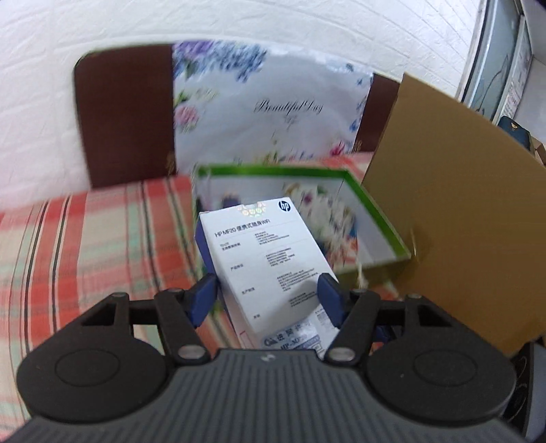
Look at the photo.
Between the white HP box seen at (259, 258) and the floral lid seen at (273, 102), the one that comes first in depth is the white HP box.
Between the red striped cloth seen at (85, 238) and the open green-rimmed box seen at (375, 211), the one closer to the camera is the red striped cloth.
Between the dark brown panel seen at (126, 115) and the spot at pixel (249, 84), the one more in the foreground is the dark brown panel seen at (126, 115).
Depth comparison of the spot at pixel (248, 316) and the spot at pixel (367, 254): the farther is the spot at pixel (367, 254).
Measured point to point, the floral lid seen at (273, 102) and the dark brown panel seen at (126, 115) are 0.274 meters apart.
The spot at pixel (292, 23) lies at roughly 0.378 meters from the camera.
